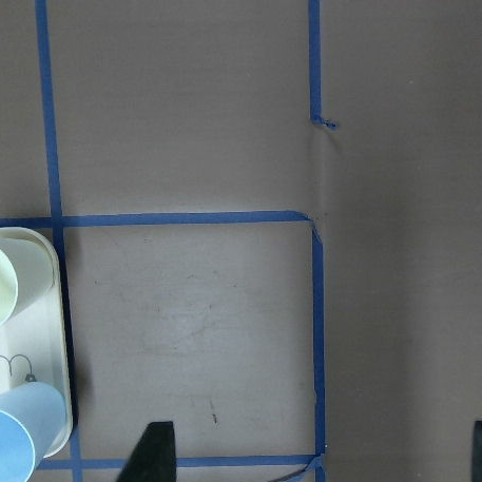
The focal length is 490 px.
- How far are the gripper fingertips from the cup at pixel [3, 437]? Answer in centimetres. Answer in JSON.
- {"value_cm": 41.7}
